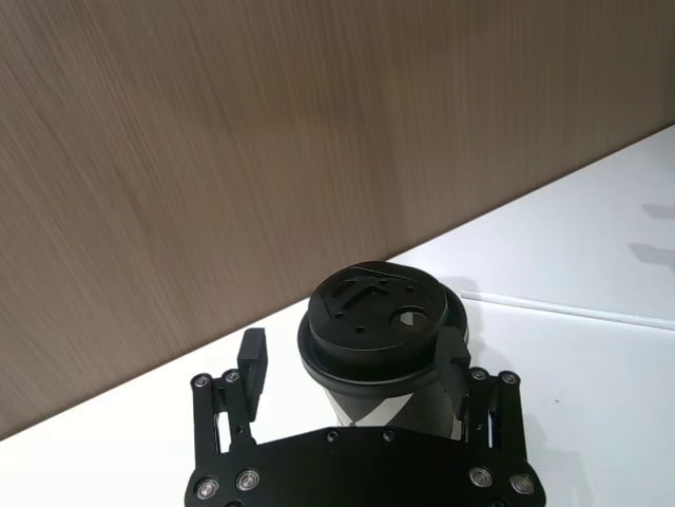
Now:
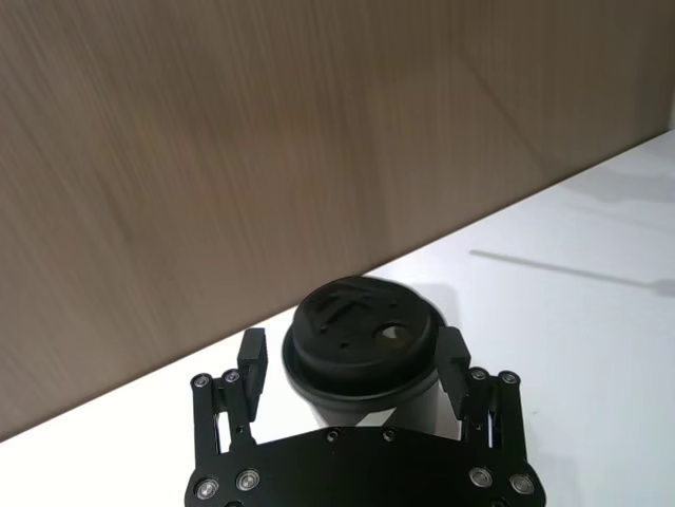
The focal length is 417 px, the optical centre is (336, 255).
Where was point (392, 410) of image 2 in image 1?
[409, 395]
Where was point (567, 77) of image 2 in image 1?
[590, 58]
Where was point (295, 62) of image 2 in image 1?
[309, 49]
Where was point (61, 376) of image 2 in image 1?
[84, 364]
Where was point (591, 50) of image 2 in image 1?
[615, 28]
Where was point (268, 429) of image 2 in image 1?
[285, 416]
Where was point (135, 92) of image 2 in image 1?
[150, 82]
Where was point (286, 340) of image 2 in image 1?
[302, 325]
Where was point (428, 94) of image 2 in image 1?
[445, 79]
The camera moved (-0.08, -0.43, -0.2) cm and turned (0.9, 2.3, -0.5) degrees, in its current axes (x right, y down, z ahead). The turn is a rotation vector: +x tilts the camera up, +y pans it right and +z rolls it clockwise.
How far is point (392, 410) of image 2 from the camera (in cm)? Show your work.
Same point in image 1: (409, 395)
Lens distortion: small
With the camera's turn undone = (409, 395) rotated by (-0.9, -2.3, 0.5) degrees = (391, 402)
Parallax in y = 402 - 410 = -8 px, too small to triangulate
Depth ≈ 19.2 cm
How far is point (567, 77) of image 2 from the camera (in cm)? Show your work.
Same point in image 1: (590, 58)
Lens distortion: small
With the camera's turn undone = (590, 58) rotated by (-0.9, -2.3, 0.5) degrees = (568, 72)
Parallax in y = 72 - 77 = -5 px, too small to triangulate
Depth ≈ 49.3 cm
